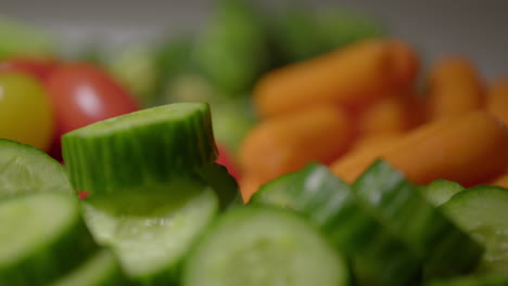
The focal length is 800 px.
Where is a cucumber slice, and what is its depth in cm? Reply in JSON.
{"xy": [140, 147], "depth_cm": 15.7}
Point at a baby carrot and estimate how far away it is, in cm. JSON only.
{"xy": [339, 78], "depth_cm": 28.6}
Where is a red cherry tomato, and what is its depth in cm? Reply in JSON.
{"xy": [85, 98], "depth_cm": 24.4}
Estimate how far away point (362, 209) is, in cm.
15.0
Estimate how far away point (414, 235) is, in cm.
15.1
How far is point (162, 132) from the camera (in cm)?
15.8
